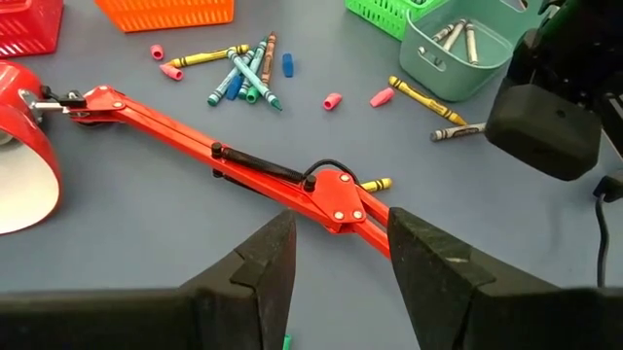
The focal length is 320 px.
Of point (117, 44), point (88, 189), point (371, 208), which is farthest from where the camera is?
point (117, 44)

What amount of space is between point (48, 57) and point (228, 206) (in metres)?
0.266

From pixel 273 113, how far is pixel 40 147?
0.182 m

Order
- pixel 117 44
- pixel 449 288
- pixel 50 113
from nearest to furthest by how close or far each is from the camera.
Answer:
pixel 449 288 → pixel 50 113 → pixel 117 44

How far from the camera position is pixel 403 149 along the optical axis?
300 mm

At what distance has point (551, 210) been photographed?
0.277 meters

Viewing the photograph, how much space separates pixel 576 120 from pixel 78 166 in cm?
37.7

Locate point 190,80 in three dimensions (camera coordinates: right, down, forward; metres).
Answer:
(-0.124, -0.097, 0.327)

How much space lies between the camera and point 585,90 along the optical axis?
0.217m

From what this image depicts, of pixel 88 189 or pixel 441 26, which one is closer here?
pixel 88 189

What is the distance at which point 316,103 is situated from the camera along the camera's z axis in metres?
0.321

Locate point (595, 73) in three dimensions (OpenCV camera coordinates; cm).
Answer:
(18.8, -6.6, 20.6)

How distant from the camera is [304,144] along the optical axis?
0.973 feet

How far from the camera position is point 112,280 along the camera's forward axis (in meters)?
0.232

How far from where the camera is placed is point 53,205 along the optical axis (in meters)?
0.239

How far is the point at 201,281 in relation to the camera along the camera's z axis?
62 millimetres

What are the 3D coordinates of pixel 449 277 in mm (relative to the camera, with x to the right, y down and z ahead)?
(29, 22, 66)

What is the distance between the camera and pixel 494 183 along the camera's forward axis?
28.8 cm

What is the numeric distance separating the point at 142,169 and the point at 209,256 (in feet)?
0.334

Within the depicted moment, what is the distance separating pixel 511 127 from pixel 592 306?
0.617 feet

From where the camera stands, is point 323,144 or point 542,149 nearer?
point 542,149

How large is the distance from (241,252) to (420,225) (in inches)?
1.96

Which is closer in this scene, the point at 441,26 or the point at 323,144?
the point at 323,144
